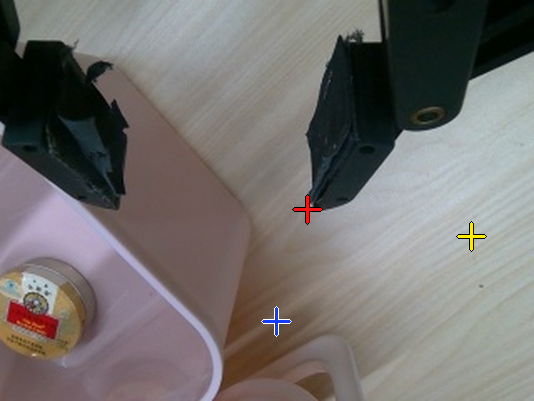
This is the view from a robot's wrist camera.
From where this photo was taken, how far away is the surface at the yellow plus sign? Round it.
around 9 inches

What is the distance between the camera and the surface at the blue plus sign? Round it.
around 10 inches

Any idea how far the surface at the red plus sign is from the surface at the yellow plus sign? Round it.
around 4 inches

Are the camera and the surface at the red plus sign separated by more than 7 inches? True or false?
true

